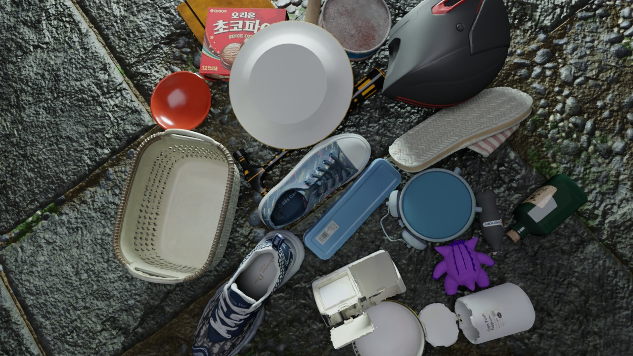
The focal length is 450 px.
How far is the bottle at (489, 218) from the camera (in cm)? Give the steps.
Edges: (483, 190), (497, 254)
Real span ≈ 11.0 cm
Apparent span = √((497 - 483)² + (254 - 190)²) = 66 px
Distance from the camera = focal length × real span / apparent span = 450 × 11.0 / 66 = 75.0 cm
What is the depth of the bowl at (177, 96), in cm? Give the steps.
Edges: (150, 100), (211, 100)
Real span ≈ 11.8 cm
Apparent span = 211 - 150 = 61 px
Distance from the camera = focal length × real span / apparent span = 450 × 11.8 / 61 = 87.0 cm
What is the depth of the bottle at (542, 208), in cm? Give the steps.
Edges: (511, 239), (576, 183)
Real span ≈ 14.1 cm
Apparent span = √((576 - 511)² + (239 - 183)²) = 86 px
Distance from the camera = focal length × real span / apparent span = 450 × 14.1 / 86 = 73.8 cm
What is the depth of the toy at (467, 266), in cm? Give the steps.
Edges: (436, 264), (493, 264)
Real span ≈ 9.4 cm
Apparent span = 493 - 436 = 57 px
Distance from the camera = focal length × real span / apparent span = 450 × 9.4 / 57 = 74.2 cm
